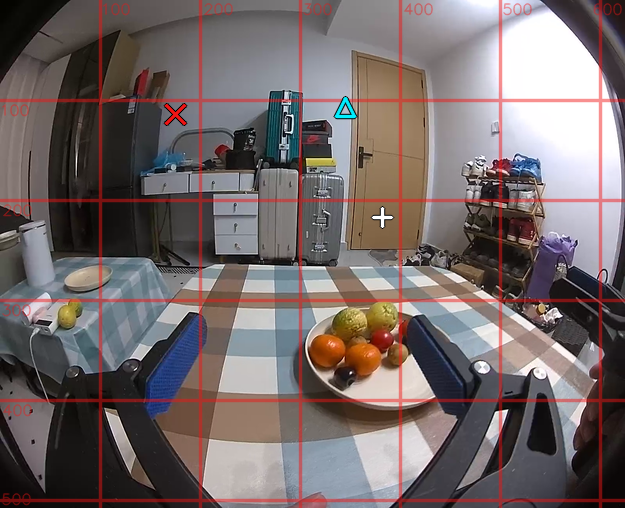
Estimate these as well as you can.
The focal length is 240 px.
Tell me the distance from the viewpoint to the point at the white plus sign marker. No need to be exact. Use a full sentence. The point at the white plus sign marker has a depth from the camera of 2.7m.
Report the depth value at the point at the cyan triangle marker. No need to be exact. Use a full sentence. The point at the cyan triangle marker appears at a camera distance of 2.3m.
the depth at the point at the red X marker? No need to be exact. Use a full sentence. The scene depth at the point at the red X marker is 2.1m.
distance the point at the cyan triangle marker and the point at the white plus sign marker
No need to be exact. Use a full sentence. The actual distance between the point at the cyan triangle marker and the point at the white plus sign marker is close to 1.3m.
